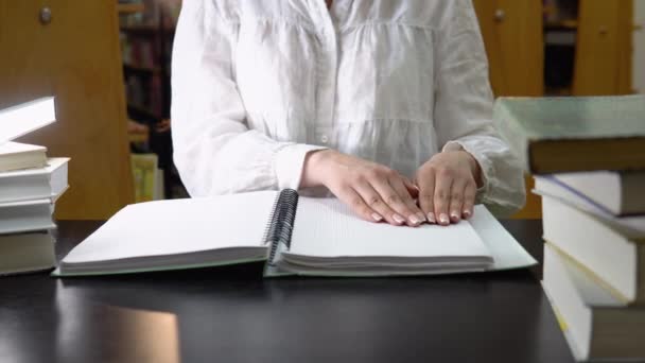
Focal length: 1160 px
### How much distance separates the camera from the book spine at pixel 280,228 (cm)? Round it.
The book spine at pixel 280,228 sits about 130 centimeters away.

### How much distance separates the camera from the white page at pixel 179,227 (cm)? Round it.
The white page at pixel 179,227 sits about 133 centimeters away.

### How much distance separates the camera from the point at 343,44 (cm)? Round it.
The point at 343,44 sits about 183 centimeters away.

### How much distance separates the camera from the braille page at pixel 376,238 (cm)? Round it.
The braille page at pixel 376,238 sits about 128 centimeters away.

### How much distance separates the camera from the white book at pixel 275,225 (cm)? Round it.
The white book at pixel 275,225 sits about 130 centimeters away.

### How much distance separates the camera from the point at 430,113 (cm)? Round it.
The point at 430,113 sits about 187 centimeters away.

